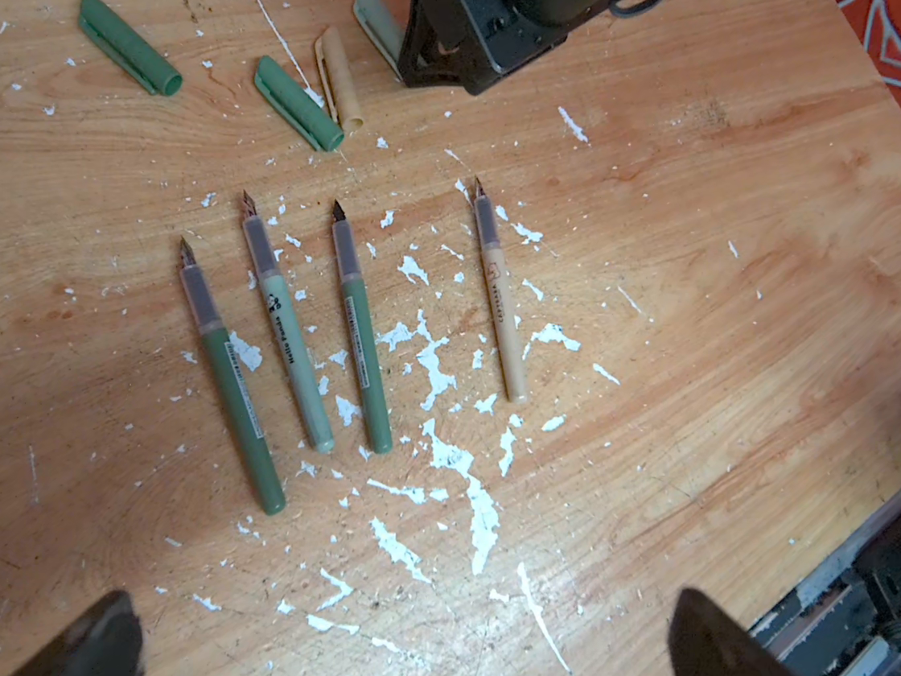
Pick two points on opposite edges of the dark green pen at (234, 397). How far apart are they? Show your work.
True size ≈ 12.3 cm
Opposite edges: (181, 241), (275, 514)
Size in the image = √((275 - 181)² + (514 - 241)²) = 289 px
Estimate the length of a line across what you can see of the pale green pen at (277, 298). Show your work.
True size ≈ 12.6 cm
Opposite edges: (244, 194), (326, 452)
Size in the image = √((326 - 244)² + (452 - 194)²) = 271 px
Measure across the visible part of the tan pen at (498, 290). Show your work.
True size ≈ 12.4 cm
Opposite edges: (477, 180), (521, 403)
Size in the image = √((521 - 477)² + (403 - 180)²) = 227 px
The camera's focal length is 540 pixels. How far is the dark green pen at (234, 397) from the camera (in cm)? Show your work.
Depth = focal length × true size / size in the image = 540 × 12.3 / 289 = 23.0 cm
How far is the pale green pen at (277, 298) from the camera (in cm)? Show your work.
Depth = focal length × true size / size in the image = 540 × 12.6 / 271 = 25.1 cm
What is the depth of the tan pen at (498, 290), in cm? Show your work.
Depth = focal length × true size / size in the image = 540 × 12.4 / 227 = 29.5 cm
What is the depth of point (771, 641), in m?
0.300
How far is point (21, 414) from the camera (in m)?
0.219
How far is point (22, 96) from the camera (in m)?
0.256
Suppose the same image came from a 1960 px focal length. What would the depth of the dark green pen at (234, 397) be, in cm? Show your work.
Depth = focal length × true size / size in the image = 1960 × 12.3 / 289 = 83.4 cm
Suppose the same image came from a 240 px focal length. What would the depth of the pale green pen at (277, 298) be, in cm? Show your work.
Depth = focal length × true size / size in the image = 240 × 12.6 / 271 = 11.2 cm
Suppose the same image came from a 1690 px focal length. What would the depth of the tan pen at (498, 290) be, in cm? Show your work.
Depth = focal length × true size / size in the image = 1690 × 12.4 / 227 = 92.3 cm
